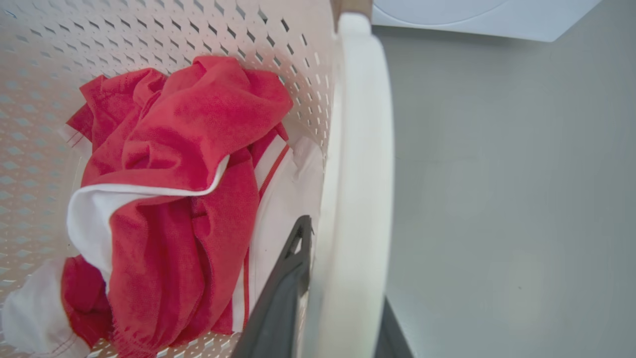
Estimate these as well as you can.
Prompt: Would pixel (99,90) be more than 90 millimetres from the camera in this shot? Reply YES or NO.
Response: YES

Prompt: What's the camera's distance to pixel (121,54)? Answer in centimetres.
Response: The camera is 17.5 centimetres from pixel (121,54).

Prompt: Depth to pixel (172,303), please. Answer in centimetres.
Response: It's 14.9 centimetres away.

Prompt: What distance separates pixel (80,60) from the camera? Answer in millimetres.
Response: Its depth is about 180 millimetres.

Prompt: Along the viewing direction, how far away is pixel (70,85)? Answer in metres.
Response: It's about 0.196 metres away.

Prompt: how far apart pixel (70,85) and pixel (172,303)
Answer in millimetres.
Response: Approximately 204 millimetres.

